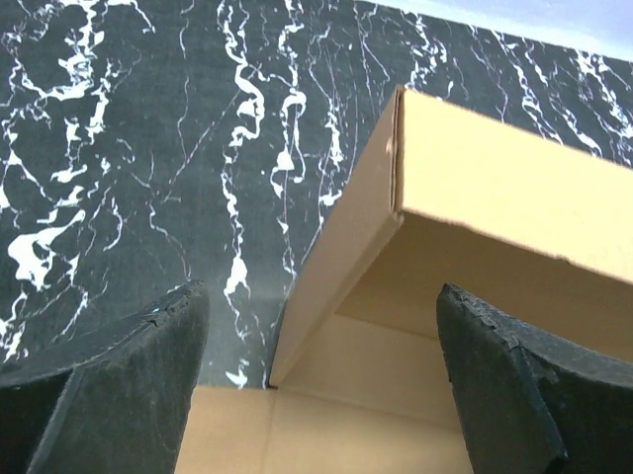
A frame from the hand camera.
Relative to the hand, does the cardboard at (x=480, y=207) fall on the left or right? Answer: Right.
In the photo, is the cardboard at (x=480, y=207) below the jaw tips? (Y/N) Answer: N.
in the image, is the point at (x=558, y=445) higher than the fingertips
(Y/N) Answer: N.
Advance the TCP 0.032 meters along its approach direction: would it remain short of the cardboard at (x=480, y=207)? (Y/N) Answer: N.
